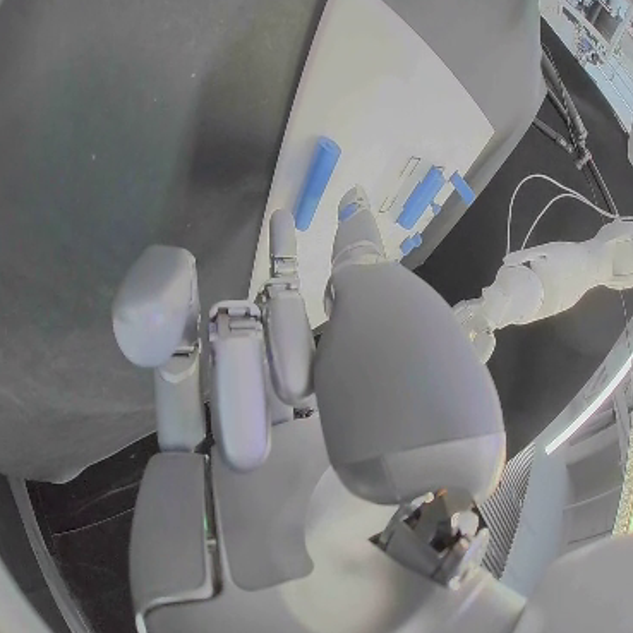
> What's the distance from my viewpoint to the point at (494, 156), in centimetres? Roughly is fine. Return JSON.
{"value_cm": 38}
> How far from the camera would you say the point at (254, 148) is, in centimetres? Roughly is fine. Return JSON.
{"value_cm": 10}
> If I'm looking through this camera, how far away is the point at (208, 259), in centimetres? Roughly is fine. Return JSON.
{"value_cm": 14}
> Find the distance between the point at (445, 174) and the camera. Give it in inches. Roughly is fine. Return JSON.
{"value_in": 10}
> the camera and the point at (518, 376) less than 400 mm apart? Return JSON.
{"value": false}
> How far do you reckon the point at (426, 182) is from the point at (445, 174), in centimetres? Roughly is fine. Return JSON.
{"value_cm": 11}
